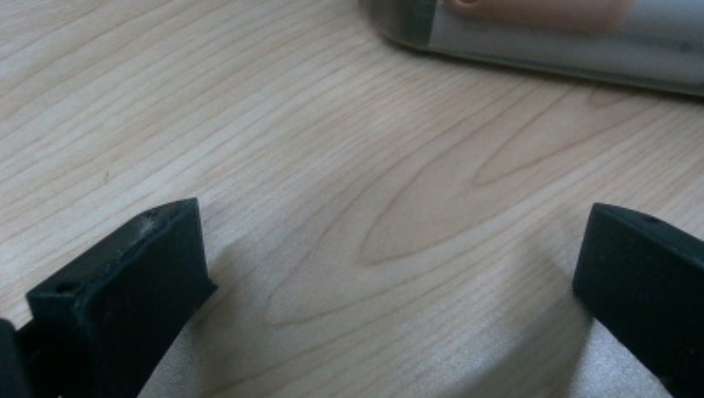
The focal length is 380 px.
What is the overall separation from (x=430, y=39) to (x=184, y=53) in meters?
0.084

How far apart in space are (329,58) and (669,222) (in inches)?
4.50

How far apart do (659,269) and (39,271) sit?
142 millimetres

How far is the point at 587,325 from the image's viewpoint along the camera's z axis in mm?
94

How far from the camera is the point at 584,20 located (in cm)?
10.3

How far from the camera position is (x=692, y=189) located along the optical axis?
10.9 centimetres

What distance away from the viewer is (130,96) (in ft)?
0.406

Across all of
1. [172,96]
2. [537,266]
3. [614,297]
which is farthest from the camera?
[172,96]

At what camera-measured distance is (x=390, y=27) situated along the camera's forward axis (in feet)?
0.414

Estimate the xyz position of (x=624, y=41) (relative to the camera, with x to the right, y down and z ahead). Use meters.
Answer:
(0.078, -0.045, 0.107)

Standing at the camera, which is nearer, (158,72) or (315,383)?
(315,383)

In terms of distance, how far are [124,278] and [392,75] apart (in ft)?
0.324

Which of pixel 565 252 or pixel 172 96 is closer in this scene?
pixel 565 252

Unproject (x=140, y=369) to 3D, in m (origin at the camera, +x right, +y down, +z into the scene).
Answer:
(-0.036, 0.029, 0.065)

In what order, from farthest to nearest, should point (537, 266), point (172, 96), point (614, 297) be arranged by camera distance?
point (172, 96)
point (537, 266)
point (614, 297)

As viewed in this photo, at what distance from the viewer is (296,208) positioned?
0.107 m

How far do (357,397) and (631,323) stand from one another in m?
0.060

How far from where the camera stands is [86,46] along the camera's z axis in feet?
0.436

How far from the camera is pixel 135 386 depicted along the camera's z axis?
0.063 m

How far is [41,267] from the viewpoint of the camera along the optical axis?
101 mm

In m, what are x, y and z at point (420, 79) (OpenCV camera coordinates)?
(0.023, -0.040, 0.126)

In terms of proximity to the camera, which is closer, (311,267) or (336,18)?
(311,267)

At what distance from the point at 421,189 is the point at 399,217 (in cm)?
1.1
